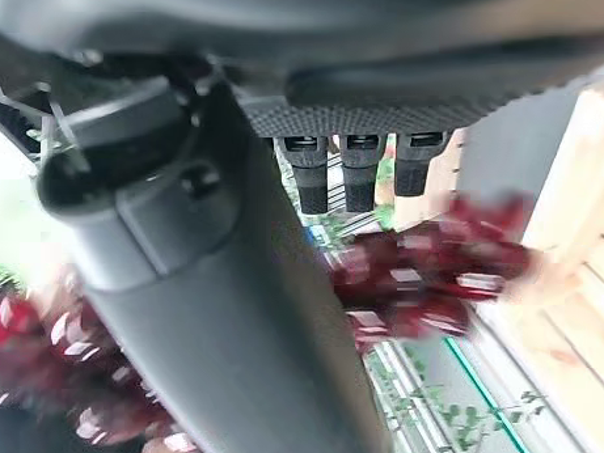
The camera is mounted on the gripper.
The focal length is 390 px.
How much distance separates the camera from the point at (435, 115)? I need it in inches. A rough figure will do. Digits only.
3
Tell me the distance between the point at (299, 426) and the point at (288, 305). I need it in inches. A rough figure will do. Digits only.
1
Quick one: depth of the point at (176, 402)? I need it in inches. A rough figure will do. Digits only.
3
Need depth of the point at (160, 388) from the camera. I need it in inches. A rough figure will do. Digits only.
3
